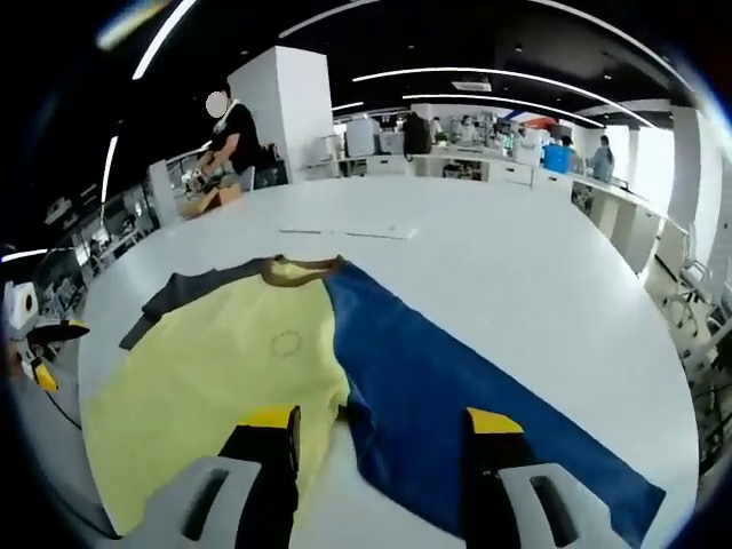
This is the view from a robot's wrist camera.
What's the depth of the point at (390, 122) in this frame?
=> The distance between the camera and the point at (390, 122) comes out to 4.10 m.
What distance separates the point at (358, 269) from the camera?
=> The distance from the camera to the point at (358, 269) is 0.29 m.
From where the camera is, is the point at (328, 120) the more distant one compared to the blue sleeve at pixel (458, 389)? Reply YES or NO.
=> YES
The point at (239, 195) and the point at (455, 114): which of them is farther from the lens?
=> Between the point at (455, 114) and the point at (239, 195), the one that lies farther from the camera is the point at (455, 114).
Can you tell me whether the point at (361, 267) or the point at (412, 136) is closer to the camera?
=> Of the point at (361, 267) and the point at (412, 136), the shallower in depth is the point at (361, 267).
